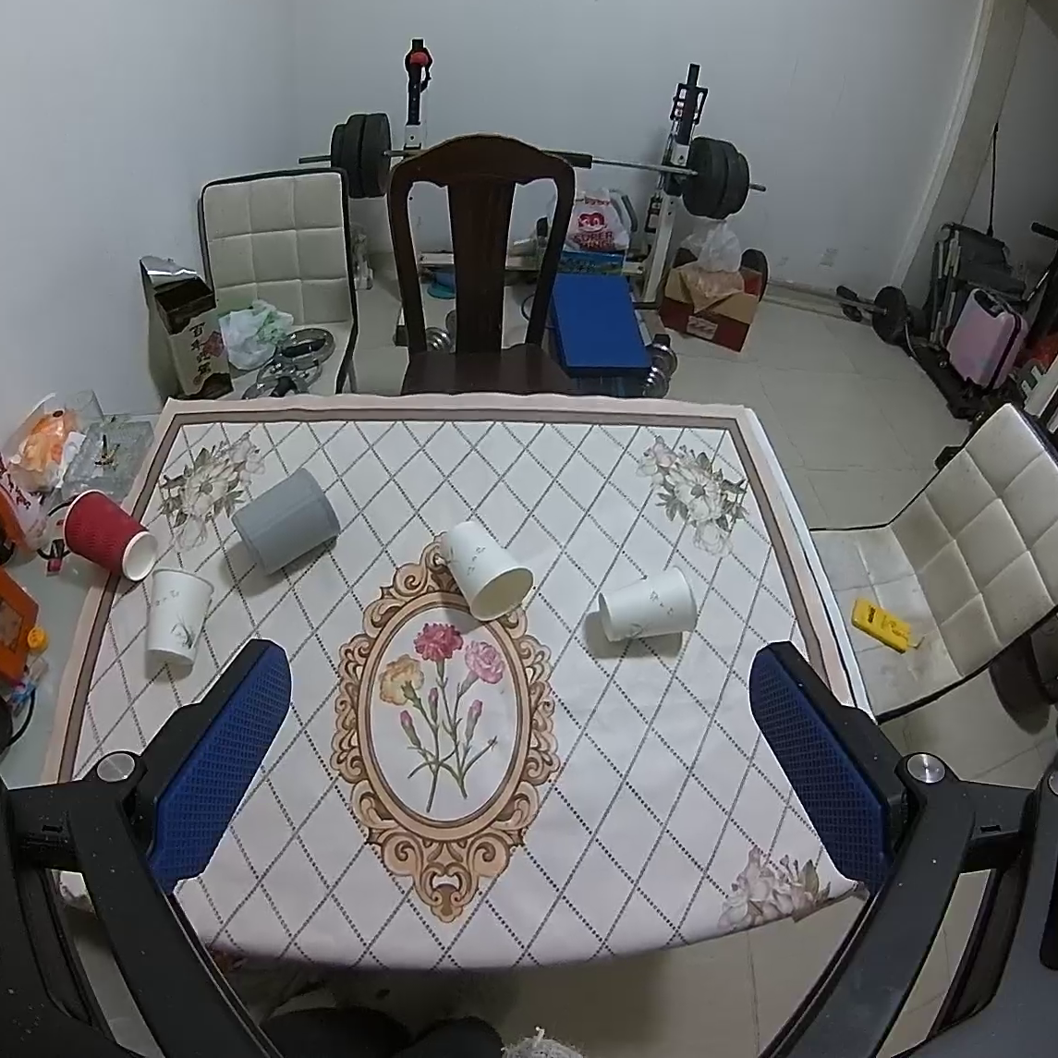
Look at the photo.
As seen in the photo, which lies farther from the camera: the padded seat at (1003, 539) or the red cup at (104, 534)? Return JSON. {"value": "padded seat"}
How wide must the gripper open to fit around the white paper cup at (489, 576) (inches)? Return JSON. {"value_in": 2.3}
Give the 3D distance separating the padded seat at (1003, 539) and the white paper cup at (489, 576). I need it in inches. Return JSON. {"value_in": 38.4}
